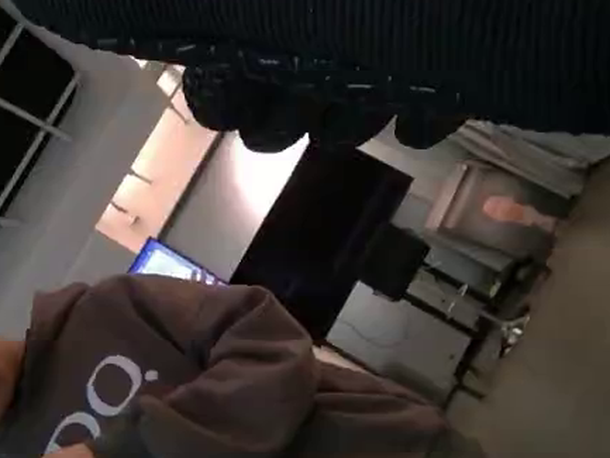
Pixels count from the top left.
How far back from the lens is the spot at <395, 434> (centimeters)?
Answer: About 64.1cm.
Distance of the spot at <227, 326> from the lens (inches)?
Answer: About 26.4in.
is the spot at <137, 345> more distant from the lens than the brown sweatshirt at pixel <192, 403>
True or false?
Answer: True.
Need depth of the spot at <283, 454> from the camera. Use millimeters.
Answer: About 610mm.
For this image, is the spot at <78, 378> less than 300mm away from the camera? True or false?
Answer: False.
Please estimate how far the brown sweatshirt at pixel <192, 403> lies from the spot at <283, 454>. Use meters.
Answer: About 0.122m.
